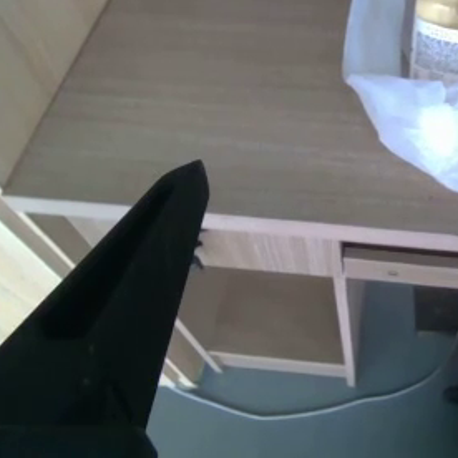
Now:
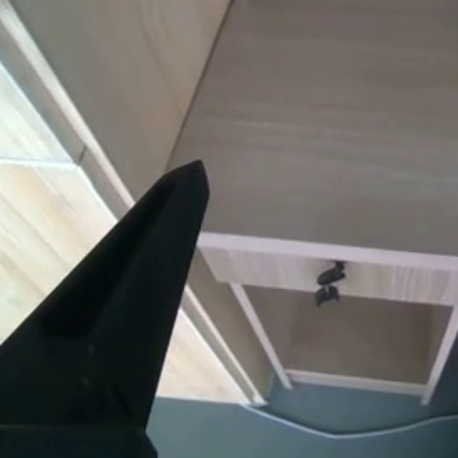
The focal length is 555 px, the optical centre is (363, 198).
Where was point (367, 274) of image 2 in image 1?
[230, 243]
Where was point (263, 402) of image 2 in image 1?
[190, 385]
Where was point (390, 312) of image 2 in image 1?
[317, 295]
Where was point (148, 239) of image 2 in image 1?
on the gripper
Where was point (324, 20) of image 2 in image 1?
[205, 1]
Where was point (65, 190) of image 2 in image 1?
out of view
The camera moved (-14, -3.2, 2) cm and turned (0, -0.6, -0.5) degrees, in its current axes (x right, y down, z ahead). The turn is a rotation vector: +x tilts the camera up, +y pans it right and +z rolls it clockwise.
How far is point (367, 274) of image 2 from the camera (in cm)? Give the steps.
In image 1: (230, 243)
Lens distortion: small
Corrected for the turn = (230, 243) rotated by (0, 0.6, 0.5) degrees = (236, 242)
Parallax in x = 236 - 367 = -131 px
Pixels from centre = 236 - 363 = -127 px
Depth = (focal length * move right - pixels from centre * move ahead) / parallax = (555 * (-14) - (-127) * 2) / (-131) = (-7770 - (-254)) / (-131) = -7516 / (-131) = 57.4 cm
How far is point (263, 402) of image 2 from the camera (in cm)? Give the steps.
In image 1: (190, 385)
Lens distortion: small
Corrected for the turn = (190, 385) rotated by (0, 0.6, 0.5) degrees = (195, 383)
Parallax in x = 195 - 263 = -68 px
Pixels from centre = 195 - 363 = -168 px
Depth = (focal length * move right - pixels from centre * move ahead) / parallax = (555 * (-14) - (-168) * 2) / (-68) = (-7770 - (-336)) / (-68) = -7434 / (-68) = 109.3 cm
